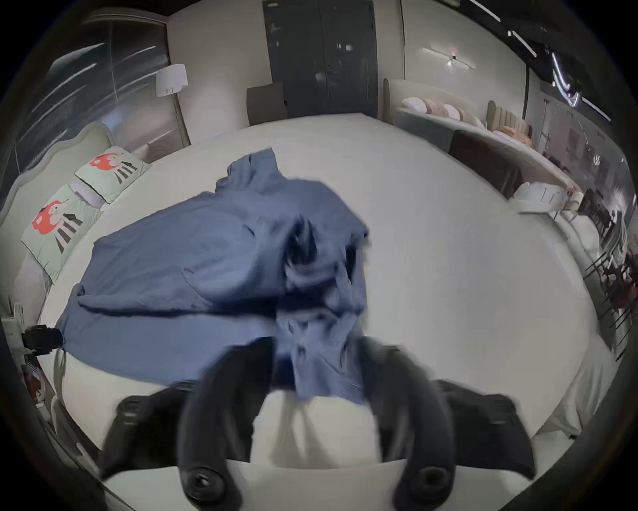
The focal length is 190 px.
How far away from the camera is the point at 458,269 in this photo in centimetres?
17.1

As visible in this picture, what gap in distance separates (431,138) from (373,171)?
5.996ft

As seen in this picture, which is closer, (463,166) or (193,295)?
(193,295)

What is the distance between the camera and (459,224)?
21.9 cm

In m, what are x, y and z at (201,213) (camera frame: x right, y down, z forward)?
(-0.183, -0.067, 0.254)

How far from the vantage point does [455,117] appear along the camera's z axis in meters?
1.68

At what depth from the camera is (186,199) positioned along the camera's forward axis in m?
0.33

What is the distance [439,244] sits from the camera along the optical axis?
19.7 centimetres

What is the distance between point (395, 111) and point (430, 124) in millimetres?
851

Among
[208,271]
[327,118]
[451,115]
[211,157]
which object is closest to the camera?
[208,271]

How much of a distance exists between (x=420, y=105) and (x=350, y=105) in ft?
3.27

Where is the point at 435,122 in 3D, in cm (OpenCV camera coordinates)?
(113.5, -130.7, 131.1)

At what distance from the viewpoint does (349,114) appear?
0.96 metres

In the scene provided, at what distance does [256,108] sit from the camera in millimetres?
1385

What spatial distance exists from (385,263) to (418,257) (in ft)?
0.13

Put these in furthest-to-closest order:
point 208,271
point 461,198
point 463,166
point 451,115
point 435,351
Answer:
point 451,115 → point 463,166 → point 461,198 → point 208,271 → point 435,351

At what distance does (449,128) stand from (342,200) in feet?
5.82

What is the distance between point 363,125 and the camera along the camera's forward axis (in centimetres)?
68.9

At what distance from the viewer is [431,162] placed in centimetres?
37.9

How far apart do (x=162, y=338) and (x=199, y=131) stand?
9.643ft

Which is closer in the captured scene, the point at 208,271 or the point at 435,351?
the point at 435,351

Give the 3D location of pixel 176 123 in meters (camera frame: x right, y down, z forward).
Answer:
(-1.895, -1.764, 1.612)

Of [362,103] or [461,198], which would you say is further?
[362,103]
